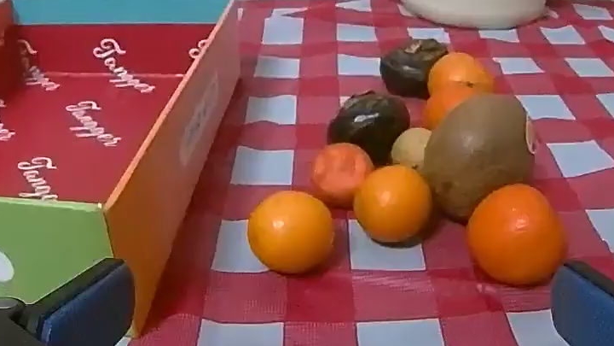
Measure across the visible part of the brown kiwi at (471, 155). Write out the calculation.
Actual size: about 5.0 cm
Endpoints: (428, 183), (529, 120)
Apparent size = sqrt((529 - 428)^2 + (183 - 120)^2) = 119 px
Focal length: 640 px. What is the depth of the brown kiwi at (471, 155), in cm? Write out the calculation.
Distance = focal length * actual size / apparent size = 640 * 5.0 / 119 = 26.9 cm
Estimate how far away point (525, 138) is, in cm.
26.0
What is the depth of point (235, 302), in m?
0.227
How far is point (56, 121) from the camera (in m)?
0.349
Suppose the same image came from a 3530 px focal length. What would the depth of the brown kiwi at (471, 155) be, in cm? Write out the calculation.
Distance = focal length * actual size / apparent size = 3530 * 5.0 / 119 = 148.3 cm
